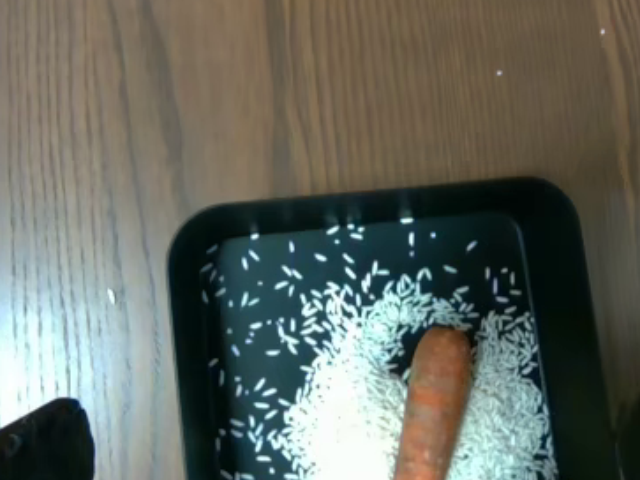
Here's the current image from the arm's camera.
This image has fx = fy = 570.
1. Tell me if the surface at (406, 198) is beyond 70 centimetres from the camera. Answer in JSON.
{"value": false}
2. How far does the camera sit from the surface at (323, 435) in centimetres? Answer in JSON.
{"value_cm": 27.5}
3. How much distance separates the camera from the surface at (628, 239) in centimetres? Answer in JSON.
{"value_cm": 30.9}
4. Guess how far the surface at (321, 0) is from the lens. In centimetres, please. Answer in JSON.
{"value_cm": 30.2}
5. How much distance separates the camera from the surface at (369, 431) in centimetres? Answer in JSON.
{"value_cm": 27.7}
